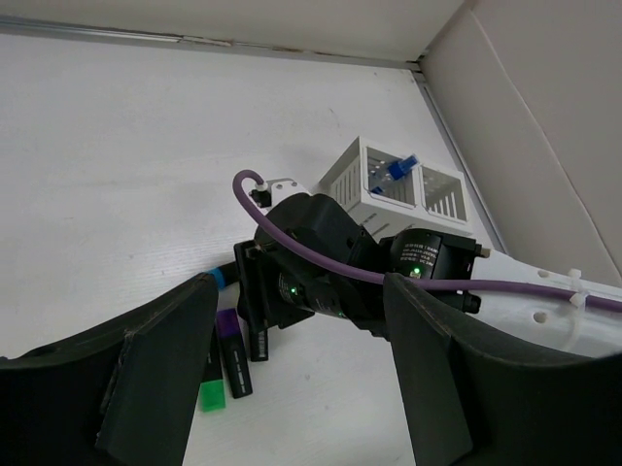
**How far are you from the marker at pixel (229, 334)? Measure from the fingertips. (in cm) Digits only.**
34

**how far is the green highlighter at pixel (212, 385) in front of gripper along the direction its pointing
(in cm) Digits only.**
6

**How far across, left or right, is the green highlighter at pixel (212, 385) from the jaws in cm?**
left: 11

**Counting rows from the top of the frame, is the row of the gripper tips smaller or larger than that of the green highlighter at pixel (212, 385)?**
smaller

